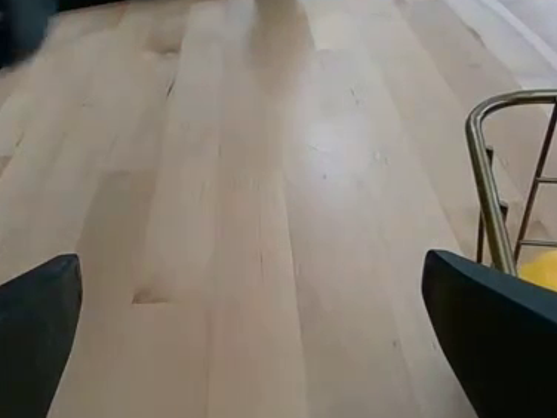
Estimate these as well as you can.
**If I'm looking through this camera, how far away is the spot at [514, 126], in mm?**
375 mm.

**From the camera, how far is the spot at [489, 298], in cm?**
9.0 cm.

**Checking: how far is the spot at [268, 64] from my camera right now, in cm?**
48.6 cm.

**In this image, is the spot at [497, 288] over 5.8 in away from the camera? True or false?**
False.

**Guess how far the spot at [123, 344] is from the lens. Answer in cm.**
25.8 cm.

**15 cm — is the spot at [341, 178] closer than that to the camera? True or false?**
False.

